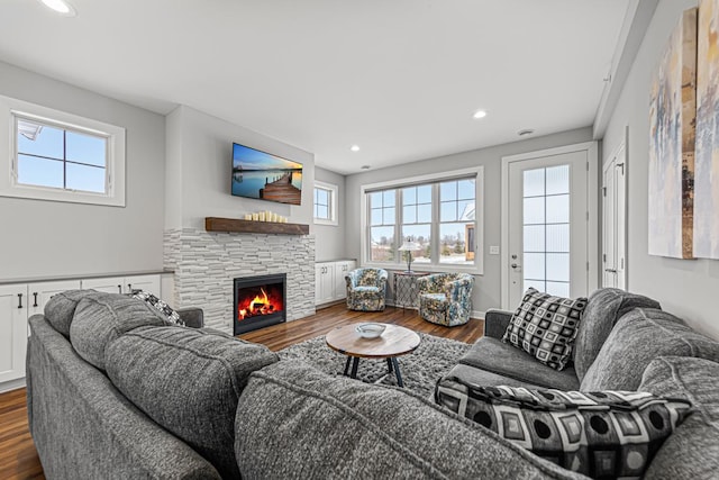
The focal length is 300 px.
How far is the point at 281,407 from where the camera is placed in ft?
1.72

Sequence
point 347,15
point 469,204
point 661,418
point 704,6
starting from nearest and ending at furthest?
point 661,418, point 704,6, point 347,15, point 469,204

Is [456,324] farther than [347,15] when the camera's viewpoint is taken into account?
Yes

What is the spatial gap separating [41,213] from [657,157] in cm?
450

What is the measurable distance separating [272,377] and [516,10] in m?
2.44

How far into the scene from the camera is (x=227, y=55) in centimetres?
235

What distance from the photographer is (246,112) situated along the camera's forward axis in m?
3.38

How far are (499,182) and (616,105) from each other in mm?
1676

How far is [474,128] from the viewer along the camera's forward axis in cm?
375

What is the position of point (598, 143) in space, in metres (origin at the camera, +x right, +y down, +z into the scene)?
(2.93, -1.18, 3.62)

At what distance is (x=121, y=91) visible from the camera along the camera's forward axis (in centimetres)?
291

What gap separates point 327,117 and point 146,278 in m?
2.62

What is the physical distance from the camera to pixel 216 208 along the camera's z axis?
353 cm

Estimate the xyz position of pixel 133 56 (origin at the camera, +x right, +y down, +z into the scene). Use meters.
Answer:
(-1.82, -1.47, 2.38)

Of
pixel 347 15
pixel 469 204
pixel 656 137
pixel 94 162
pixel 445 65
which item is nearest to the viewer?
pixel 656 137

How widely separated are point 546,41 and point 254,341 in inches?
153

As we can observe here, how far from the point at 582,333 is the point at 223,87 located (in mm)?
3399

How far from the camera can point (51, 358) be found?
1093mm

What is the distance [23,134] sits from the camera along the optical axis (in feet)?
8.59

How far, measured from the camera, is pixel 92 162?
2992 mm

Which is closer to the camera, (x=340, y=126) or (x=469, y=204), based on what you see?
(x=340, y=126)

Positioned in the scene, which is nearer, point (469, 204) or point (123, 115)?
point (123, 115)

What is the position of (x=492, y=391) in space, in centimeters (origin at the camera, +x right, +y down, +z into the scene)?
(26, 29, 57)
